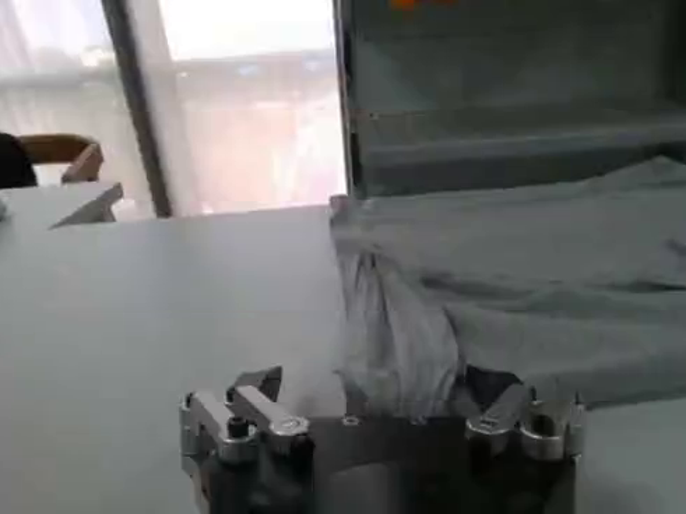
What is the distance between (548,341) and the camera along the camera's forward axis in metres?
0.252

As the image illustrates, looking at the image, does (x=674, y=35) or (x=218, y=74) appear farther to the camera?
(x=218, y=74)

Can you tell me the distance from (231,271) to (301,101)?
129.1cm

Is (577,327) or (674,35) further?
(674,35)

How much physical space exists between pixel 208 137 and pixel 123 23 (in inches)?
16.76

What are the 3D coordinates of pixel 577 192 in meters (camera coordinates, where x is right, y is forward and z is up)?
(0.244, 0.474, 0.067)

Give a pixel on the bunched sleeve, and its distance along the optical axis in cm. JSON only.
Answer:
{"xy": [389, 335], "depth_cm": 26.1}

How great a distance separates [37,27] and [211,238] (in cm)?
156.4

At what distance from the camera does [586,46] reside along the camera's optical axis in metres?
1.290

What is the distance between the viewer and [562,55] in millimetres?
1298

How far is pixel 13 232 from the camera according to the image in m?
0.512

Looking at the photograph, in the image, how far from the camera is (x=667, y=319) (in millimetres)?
262

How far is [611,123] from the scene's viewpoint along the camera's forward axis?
1.073 metres

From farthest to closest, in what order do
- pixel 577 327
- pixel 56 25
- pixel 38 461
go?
pixel 56 25 → pixel 577 327 → pixel 38 461

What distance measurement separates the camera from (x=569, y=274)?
321 millimetres

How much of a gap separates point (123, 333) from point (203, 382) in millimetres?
88

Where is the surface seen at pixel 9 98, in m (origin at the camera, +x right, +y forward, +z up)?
(-1.161, 1.608, 0.551)

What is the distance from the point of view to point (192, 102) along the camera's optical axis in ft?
5.142
